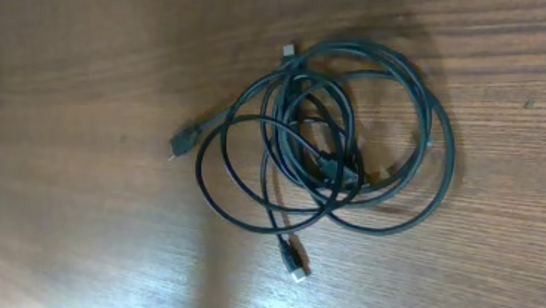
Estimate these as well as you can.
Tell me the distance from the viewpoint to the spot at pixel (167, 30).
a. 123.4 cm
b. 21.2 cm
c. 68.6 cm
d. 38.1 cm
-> d
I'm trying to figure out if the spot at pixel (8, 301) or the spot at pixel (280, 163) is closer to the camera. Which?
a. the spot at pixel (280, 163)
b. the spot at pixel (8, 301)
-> a
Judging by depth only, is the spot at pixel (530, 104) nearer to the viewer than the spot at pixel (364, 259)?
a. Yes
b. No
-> a
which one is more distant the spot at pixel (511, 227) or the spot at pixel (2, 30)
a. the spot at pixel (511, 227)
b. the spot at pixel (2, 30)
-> b
